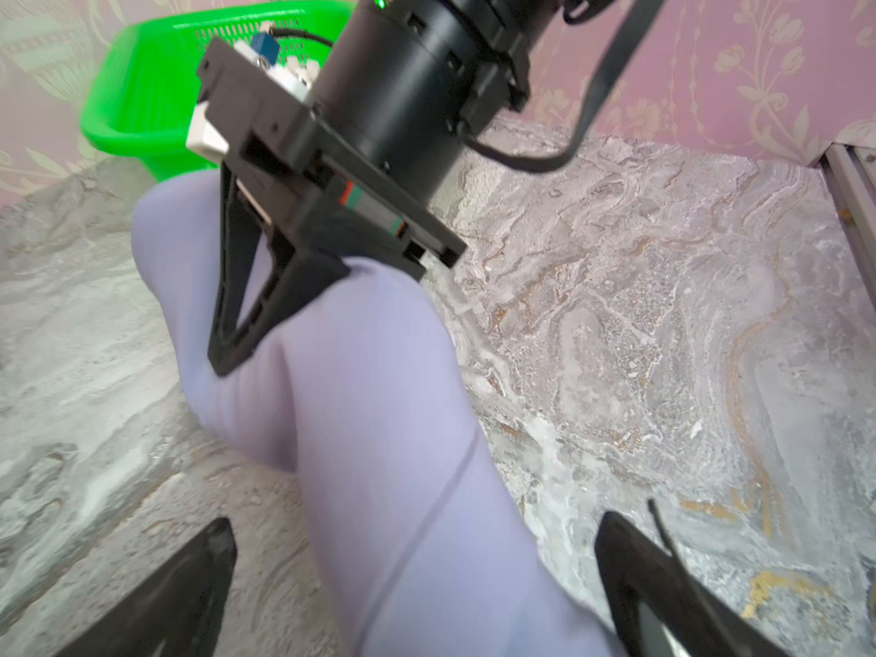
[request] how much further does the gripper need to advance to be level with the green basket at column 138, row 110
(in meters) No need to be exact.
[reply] Around 0.29 m forward.
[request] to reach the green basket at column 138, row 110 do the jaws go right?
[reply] no
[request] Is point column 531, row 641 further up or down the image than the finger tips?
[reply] In the image, point column 531, row 641 appears further down.
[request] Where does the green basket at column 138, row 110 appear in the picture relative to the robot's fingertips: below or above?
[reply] In the picture, the green basket at column 138, row 110 is above the robot's fingertips.
